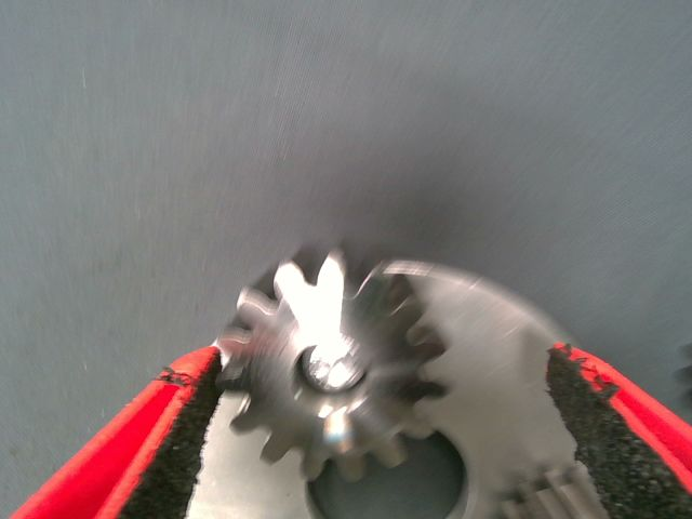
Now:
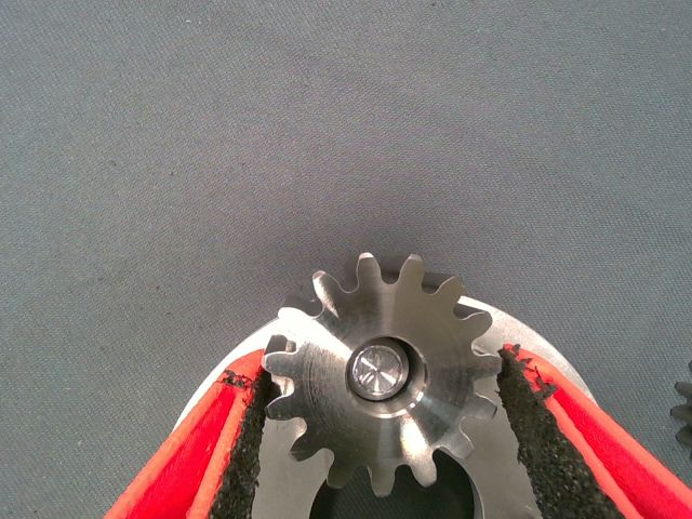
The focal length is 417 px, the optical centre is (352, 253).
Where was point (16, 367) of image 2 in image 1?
[39, 349]
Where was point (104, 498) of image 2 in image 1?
hidden
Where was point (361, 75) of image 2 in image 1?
[336, 40]
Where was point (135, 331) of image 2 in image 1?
[137, 314]
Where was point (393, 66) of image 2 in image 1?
[370, 27]
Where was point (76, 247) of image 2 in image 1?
[74, 239]
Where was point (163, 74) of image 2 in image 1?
[134, 59]
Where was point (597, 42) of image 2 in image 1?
out of view
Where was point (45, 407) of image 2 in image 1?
[68, 383]
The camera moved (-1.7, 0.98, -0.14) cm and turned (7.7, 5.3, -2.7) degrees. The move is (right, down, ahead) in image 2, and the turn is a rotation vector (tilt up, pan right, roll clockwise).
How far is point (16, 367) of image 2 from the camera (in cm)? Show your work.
In image 1: (39, 349)
Lens distortion: small
With the camera's turn undone = (39, 349) rotated by (-7.7, -5.3, 2.7) degrees = (-47, 403)
Parallax in x = -47 - 16 = -63 px
Pixels from centre = -47 - 352 = -399 px
Depth = (focal length * move right - pixels from centre * move ahead) / parallax = (417 * (-1.7) - (-399) * (-0.14)) / (-63) = (-708.9 - 55.86) / (-63) = -764.76 / (-63) = 12.1 cm
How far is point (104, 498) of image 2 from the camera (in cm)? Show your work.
In image 1: hidden, so can't triangulate
Depth by eye: about 12.1 cm
